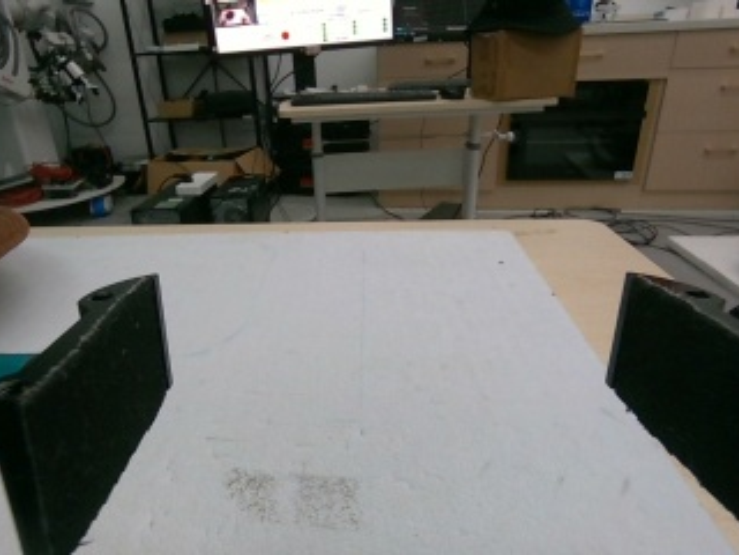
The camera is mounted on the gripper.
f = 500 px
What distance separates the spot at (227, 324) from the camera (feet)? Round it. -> The camera is 1 foot from the spot at (227, 324).
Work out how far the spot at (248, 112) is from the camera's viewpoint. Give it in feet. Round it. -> Estimated at 10 feet.
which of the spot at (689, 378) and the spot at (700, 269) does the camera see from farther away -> My answer is the spot at (700, 269).
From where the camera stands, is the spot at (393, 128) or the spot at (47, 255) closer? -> The spot at (47, 255) is nearer.
